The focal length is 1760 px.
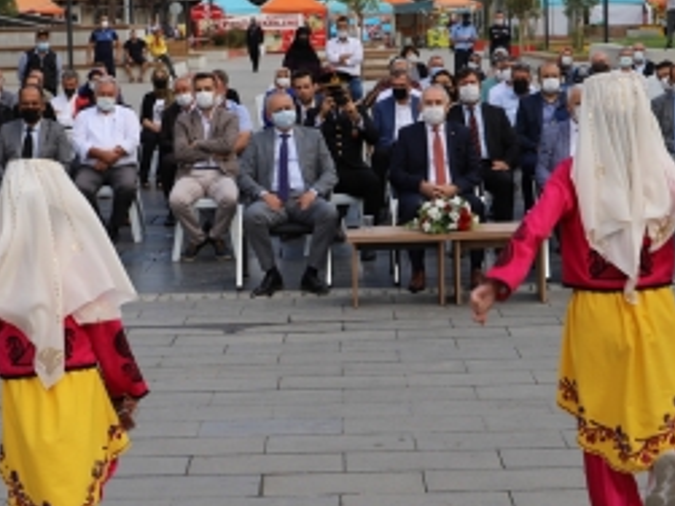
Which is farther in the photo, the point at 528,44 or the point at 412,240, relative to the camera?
the point at 528,44

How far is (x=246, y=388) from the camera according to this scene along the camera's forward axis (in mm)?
9739

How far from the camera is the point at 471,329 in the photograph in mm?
11527

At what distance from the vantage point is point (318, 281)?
522 inches

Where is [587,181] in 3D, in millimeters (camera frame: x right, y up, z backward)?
(860, 245, -6047)

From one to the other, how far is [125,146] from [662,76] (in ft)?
18.4

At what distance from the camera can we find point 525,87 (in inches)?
675

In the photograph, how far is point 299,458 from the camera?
8.03 meters

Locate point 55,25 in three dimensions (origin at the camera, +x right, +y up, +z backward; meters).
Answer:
(-8.07, 6.50, -50.36)

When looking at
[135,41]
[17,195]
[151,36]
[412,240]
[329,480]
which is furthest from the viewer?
[151,36]

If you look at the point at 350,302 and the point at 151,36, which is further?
the point at 151,36

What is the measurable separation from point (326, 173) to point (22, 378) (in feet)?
26.2

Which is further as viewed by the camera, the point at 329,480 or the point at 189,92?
the point at 189,92

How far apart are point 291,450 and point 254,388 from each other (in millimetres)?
1566

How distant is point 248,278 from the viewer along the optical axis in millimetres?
13914

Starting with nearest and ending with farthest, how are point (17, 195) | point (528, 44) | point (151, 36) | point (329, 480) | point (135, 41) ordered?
point (17, 195) → point (329, 480) → point (135, 41) → point (151, 36) → point (528, 44)

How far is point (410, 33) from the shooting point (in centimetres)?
6437

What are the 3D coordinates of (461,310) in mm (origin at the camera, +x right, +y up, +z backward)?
(862, -402, -12298)

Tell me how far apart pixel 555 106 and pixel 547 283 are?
10.2 feet

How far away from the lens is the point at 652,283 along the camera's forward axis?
6.07 meters

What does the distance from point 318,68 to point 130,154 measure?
18.1ft

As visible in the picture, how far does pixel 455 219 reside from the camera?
12.3m

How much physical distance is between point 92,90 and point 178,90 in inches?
98.0
